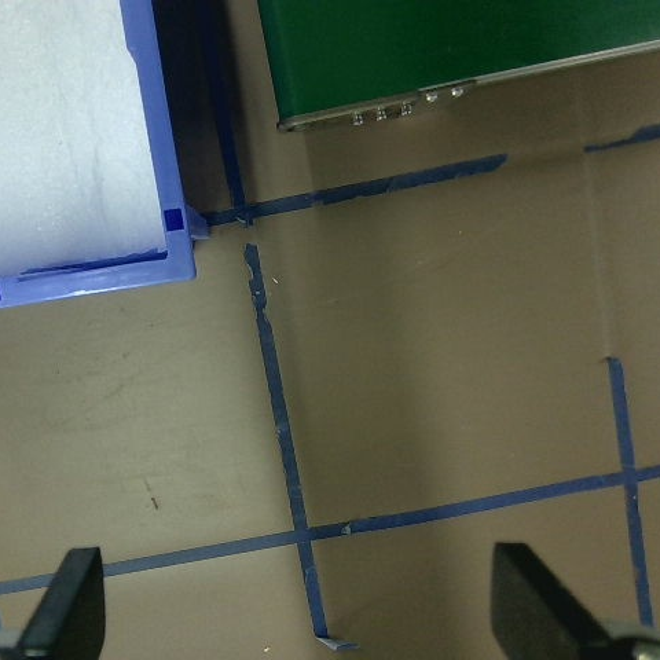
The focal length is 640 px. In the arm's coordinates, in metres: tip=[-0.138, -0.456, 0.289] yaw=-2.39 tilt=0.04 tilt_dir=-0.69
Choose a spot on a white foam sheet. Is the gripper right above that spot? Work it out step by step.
White foam sheet: pixel (17, 95)
Going straight down, the gripper lands at: (266, 382)
Error right in the picture ≈ -0.156 m
Error up in the picture ≈ 0.192 m
Picture right, in the arm's axes = (cos(yaw), sin(yaw)) = (cos(-2.39), sin(-2.39)) = (-0.731, -0.683)
Picture up, in the arm's axes = (-sin(yaw), cos(yaw)) = (0.683, -0.731)
Move = error right × picture right + error up × picture up = -0.156 × (-0.731, -0.683) + 0.192 × (0.683, -0.731) = (0.245, -0.034) m
New position = tip + move = (-0.138, -0.456) + (0.245, -0.034) = (0.107, -0.490) m
Distance to move = √(0.245² + (-0.034)²) = 0.247 m
Lined up (within 0.02 m)? 0.247 ≥ 0.02, so no
